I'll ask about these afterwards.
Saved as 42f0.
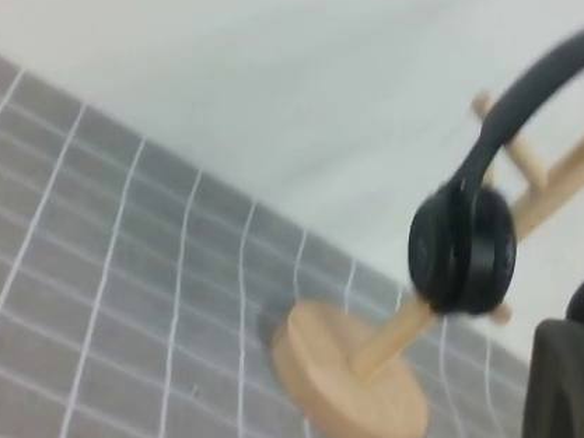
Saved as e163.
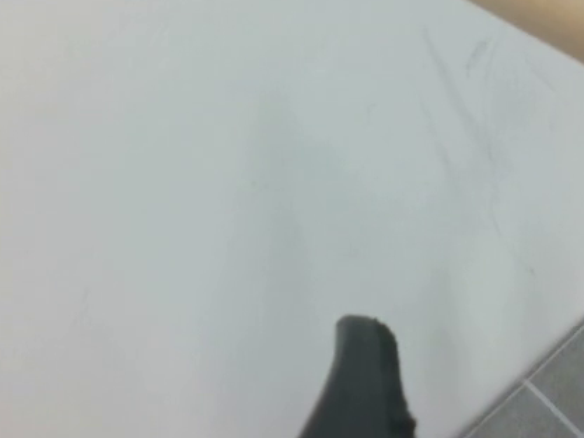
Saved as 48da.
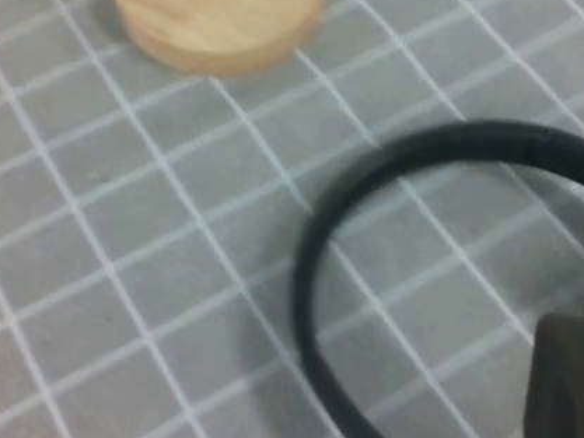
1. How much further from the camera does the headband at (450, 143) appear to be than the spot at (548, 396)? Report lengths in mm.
298
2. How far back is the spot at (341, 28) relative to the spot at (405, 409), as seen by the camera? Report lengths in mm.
107
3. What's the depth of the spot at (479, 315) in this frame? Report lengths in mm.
387
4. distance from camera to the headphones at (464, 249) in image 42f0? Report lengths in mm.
436
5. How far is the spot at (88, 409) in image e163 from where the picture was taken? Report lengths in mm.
349
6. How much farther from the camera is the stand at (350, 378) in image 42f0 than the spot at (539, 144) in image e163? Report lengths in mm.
159
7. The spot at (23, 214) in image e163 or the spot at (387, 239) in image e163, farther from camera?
spot at (387, 239) in image e163
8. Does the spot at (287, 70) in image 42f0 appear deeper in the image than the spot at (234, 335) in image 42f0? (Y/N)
Y
